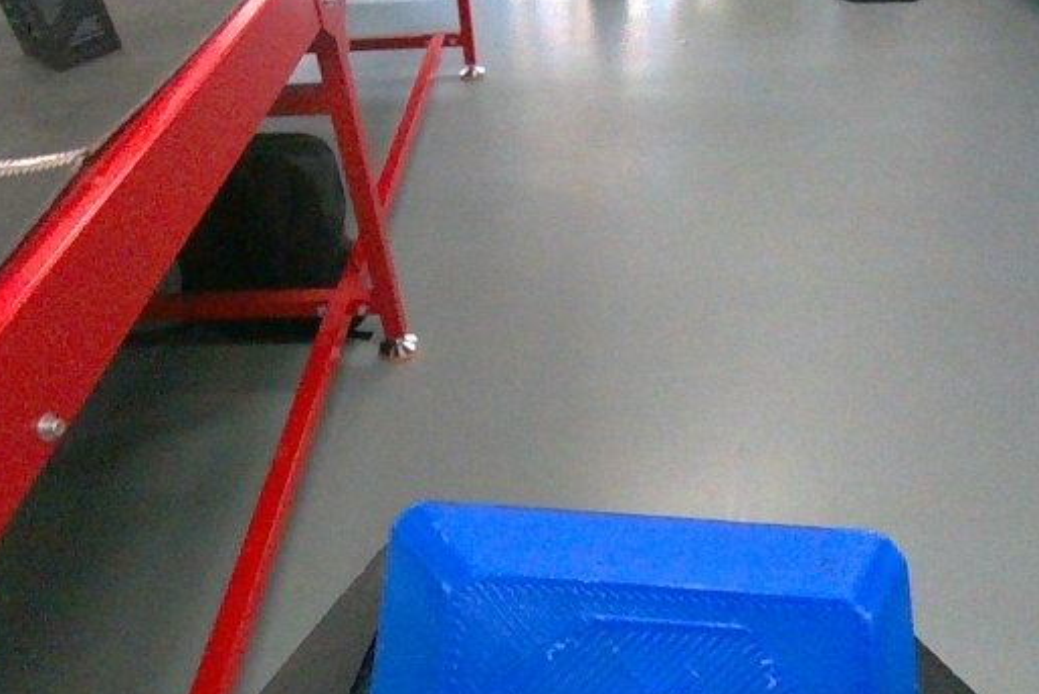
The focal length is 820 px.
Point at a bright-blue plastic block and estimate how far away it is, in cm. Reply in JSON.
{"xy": [635, 672], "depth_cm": 6.1}
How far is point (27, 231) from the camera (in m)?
0.59
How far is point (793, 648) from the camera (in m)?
0.06
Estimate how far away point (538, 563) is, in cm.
6.3
